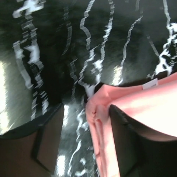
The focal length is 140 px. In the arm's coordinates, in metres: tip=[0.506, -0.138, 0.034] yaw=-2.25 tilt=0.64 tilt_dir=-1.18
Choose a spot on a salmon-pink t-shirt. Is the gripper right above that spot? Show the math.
Salmon-pink t-shirt: pixel (161, 110)
Spot straight below the gripper: (81, 102)
Gap right in the picture ≈ 0.087 m
Gap up in the picture ≈ -0.009 m
Picture right, in the arm's axes = (cos(yaw), sin(yaw)) = (cos(-2.25), sin(-2.25)) = (-0.628, -0.778)
Picture up, in the arm's axes = (-sin(yaw), cos(yaw)) = (0.778, -0.628)
Move = gap right × picture right + gap up × picture up = 0.087 × (-0.628, -0.778) + (-0.009) × (0.778, -0.628) = (-0.062, -0.062) m
Target = tip + move = (0.506, -0.138) + (-0.062, -0.062) = (0.444, -0.200) m
Distance to move = √((-0.062)² + (-0.062)²) = 0.088 m
Lined up (within 0.02 m)? 0.088 ≥ 0.02, so no
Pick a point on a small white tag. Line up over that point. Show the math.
Small white tag: pixel (150, 84)
Spot straight below the gripper: (81, 102)
Gap right in the picture ≈ 0.093 m
Gap up in the picture ≈ 0.014 m
Picture right, in the arm's axes = (cos(yaw), sin(yaw)) = (cos(-2.25), sin(-2.25)) = (-0.628, -0.778)
Picture up, in the arm's axes = (-sin(yaw), cos(yaw)) = (0.778, -0.628)
Move = gap right × picture right + gap up × picture up = 0.093 × (-0.628, -0.778) + 0.014 × (0.778, -0.628) = (-0.048, -0.081) m
Target = tip + move = (0.506, -0.138) + (-0.048, -0.081) = (0.458, -0.219) m
Distance to move = √((-0.048)² + (-0.081)²) = 0.094 m
Lined up already (within 0.02 m)? 0.094 ≥ 0.02, so no
